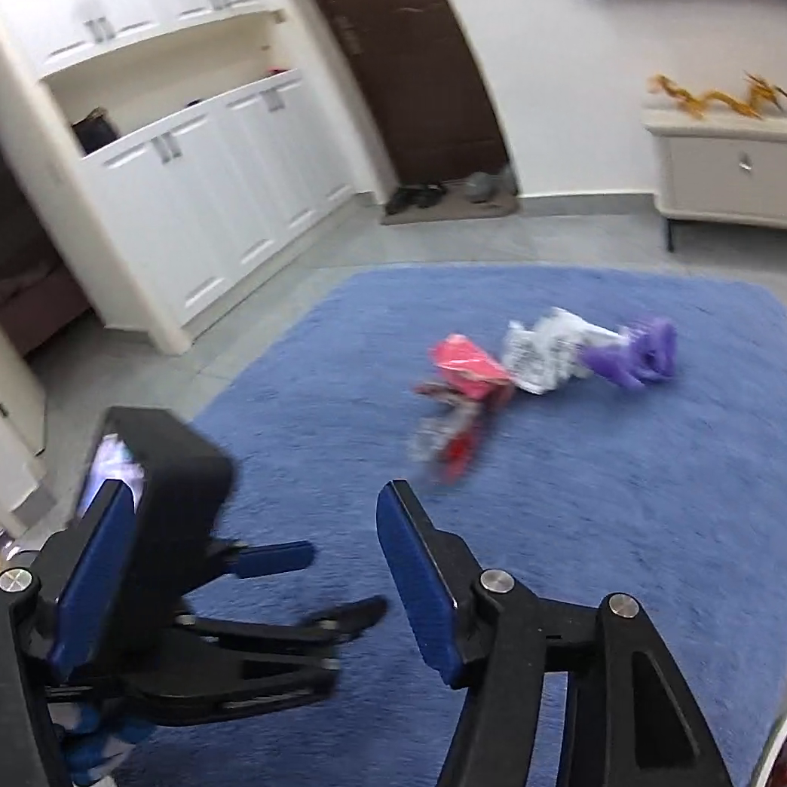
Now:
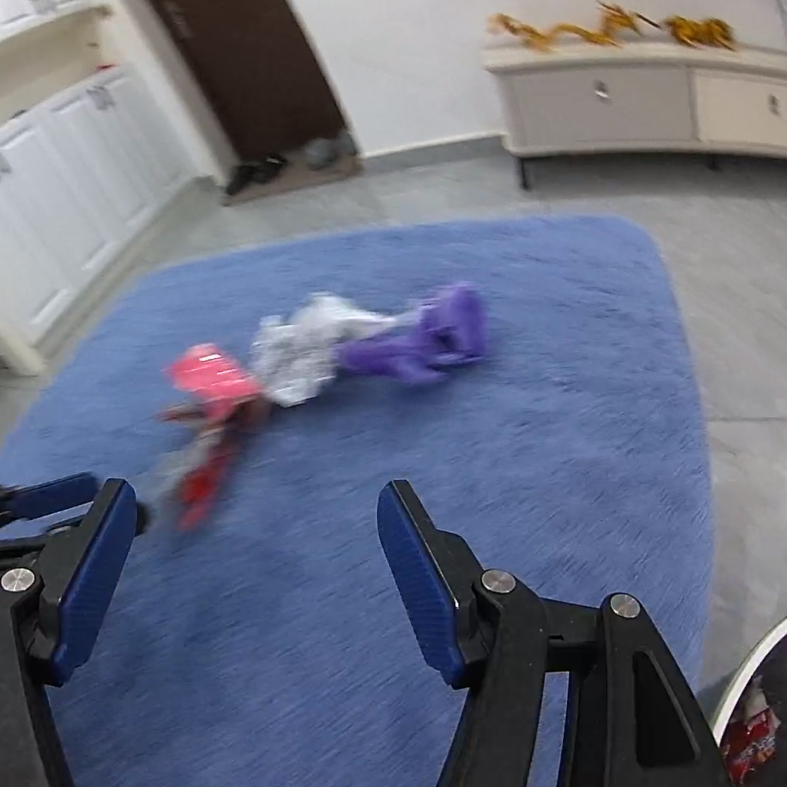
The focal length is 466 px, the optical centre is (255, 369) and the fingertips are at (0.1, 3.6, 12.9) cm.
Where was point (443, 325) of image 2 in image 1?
[651, 348]
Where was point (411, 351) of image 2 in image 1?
[628, 363]
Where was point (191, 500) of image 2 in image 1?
[452, 457]
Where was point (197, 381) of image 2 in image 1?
[459, 363]
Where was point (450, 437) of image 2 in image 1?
[647, 431]
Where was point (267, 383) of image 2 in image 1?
[515, 373]
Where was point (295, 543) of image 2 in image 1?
[538, 498]
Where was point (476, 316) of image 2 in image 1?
[671, 346]
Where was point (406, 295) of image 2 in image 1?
[615, 323]
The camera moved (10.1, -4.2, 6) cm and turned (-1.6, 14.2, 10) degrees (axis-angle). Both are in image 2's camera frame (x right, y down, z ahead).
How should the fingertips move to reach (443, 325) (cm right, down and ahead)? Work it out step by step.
Match in image 1: (651, 348)
Lens distortion: too large to triangulate
Estimated depth ≈ 23.7 cm
Right of the camera ≈ 10.2 cm
Down from the camera ≈ -2.4 cm
From the fingertips = (right, down, depth) - fingertips = (10.2, -2.4, 23.7) - (0.1, 3.6, 12.9) = (10.1, -6.0, 10.8) cm
If I closed now, would that point be between the fingertips? no
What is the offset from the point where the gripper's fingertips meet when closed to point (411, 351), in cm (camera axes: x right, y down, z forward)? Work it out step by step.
Match in image 1: (628, 363)
Lens distortion: too large to triangulate
Estimated depth ≈ 23.6 cm
Right of the camera ≈ 8.2 cm
Down from the camera ≈ -1.0 cm
From the fingertips = (right, down, depth) - fingertips = (8.2, -1.0, 23.6) - (0.1, 3.6, 12.9) = (8.1, -4.6, 10.7) cm
If I closed now, would that point be between the fingertips? no
